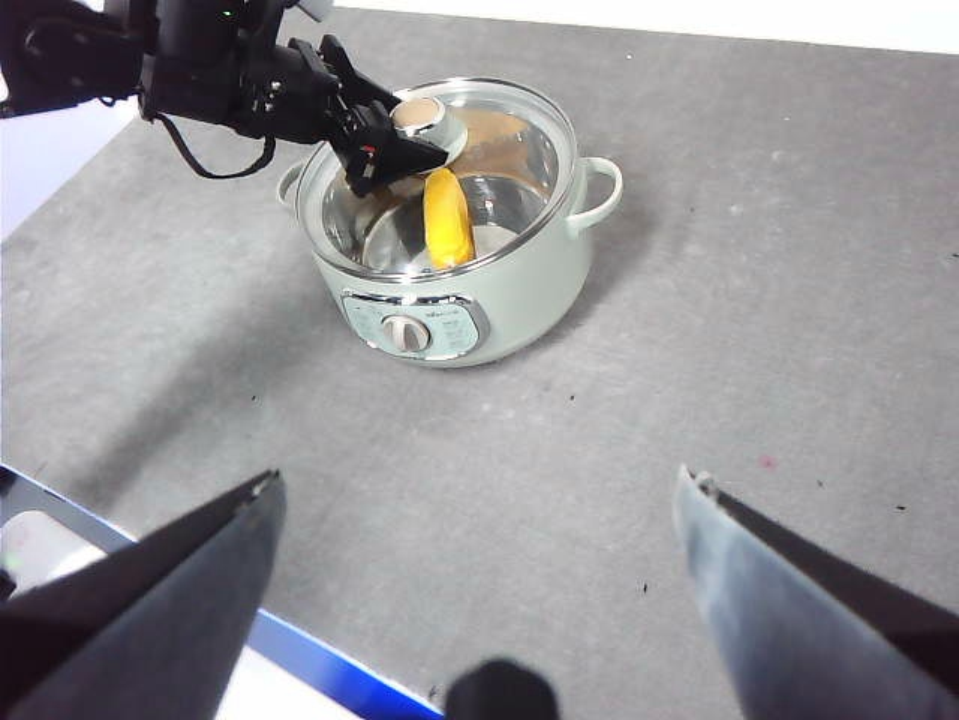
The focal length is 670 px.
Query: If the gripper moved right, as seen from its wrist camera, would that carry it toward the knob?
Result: No.
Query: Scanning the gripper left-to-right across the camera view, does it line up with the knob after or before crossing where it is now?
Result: Before.
